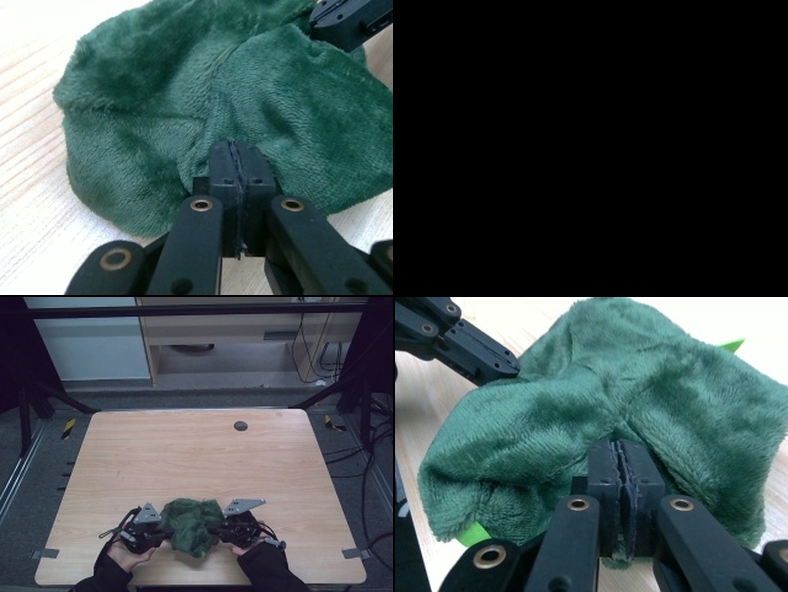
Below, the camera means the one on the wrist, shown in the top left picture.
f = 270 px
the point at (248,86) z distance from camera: 12 cm
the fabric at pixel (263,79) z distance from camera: 12 cm
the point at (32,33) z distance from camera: 19 cm
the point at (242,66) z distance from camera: 12 cm
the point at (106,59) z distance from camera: 11 cm
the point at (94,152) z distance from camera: 12 cm
